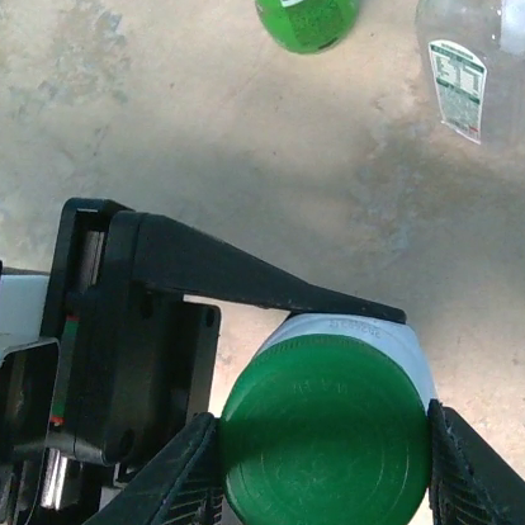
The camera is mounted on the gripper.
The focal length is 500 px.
The side-to-side move that centers the gripper on the white bottle at (491, 22) is 0.07 m to the right.
The lateral and vertical move bringing the gripper in line with the green translucent bottle at (306, 3) is 0.01 m to the left and 0.08 m up.
In the pointing direction, the distance still to close between the jaws and the green translucent bottle at (306, 3) is 0.28 m.
Depth-wise, along the approach, the white bottle at (491, 22) lies in front of the fingers by 0.16 m.
